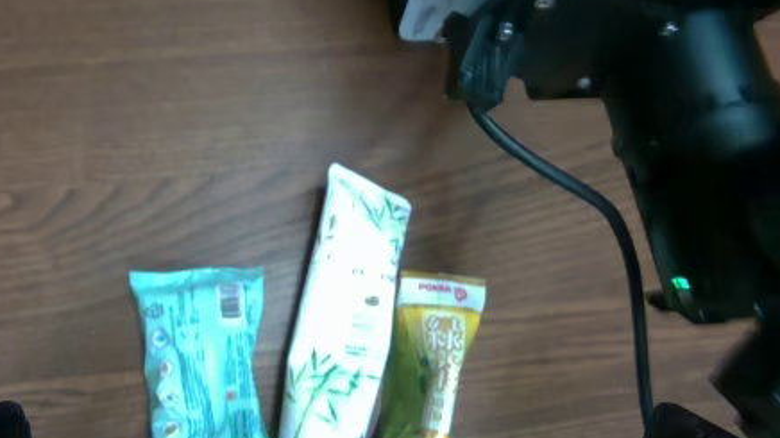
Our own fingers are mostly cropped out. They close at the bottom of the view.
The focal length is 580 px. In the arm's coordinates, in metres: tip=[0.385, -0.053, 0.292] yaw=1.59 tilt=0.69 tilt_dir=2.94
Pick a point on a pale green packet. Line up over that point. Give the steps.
Pale green packet: pixel (199, 303)
Where the gripper would land: (245, 375)
Offset right in the image ~ -0.030 m
Offset up in the image ~ 0.044 m
Image right, in the arm's axes = (cos(yaw), sin(yaw)) = (cos(1.59), sin(1.59)) = (-0.019, 1.000)
Image up, in the arm's axes = (-sin(yaw), cos(yaw)) = (-1.000, -0.019)
Move = offset right * image right + offset up * image up = -0.030 * (-0.019, 1.000) + 0.044 * (-1.000, -0.019) = (-0.043, -0.031) m
Goal = tip + move = (0.385, -0.053) + (-0.043, -0.031) = (0.342, -0.084) m
Length of the move = sqrt((-0.043)**2 + (-0.031)**2) = 0.053 m
Lined up before the move (within 0.02 m)? 0.053 >= 0.02, so no
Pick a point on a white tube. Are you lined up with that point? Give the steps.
White tube: pixel (342, 335)
Where the gripper would land: (245, 375)
Offset right in the image ~ 0.059 m
Offset up in the image ~ 0.025 m
Image right, in the arm's axes = (cos(yaw), sin(yaw)) = (cos(1.59), sin(1.59)) = (-0.019, 1.000)
Image up, in the arm's axes = (-sin(yaw), cos(yaw)) = (-1.000, -0.019)
Move = offset right * image right + offset up * image up = 0.059 * (-0.019, 1.000) + 0.025 * (-1.000, -0.019) = (-0.026, 0.059) m
Goal = tip + move = (0.385, -0.053) + (-0.026, 0.059) = (0.359, 0.006) m
Length of the move = sqrt((-0.026)**2 + 0.059**2) = 0.064 m
Lined up (within 0.02 m)? 0.064 >= 0.02, so no
